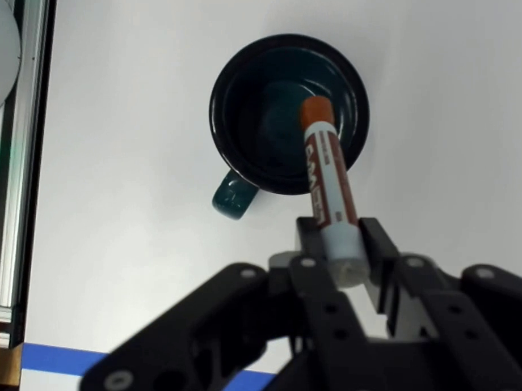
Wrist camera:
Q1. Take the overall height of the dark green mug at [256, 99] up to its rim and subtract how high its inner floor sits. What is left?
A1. 8.4 cm

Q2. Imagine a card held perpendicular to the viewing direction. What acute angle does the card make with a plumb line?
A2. 87°

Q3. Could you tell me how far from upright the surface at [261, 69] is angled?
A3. 4°

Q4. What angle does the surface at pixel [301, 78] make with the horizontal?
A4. 85°

